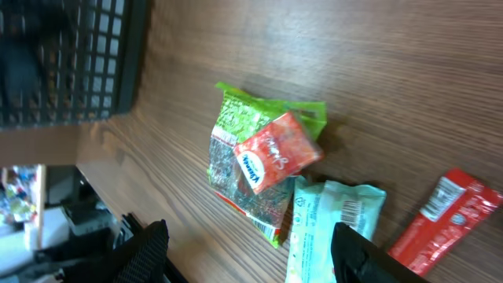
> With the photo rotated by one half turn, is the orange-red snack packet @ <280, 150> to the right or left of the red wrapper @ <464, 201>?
right
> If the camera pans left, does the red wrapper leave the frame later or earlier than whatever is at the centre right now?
earlier
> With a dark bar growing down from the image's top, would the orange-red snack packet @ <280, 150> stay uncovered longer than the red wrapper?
no
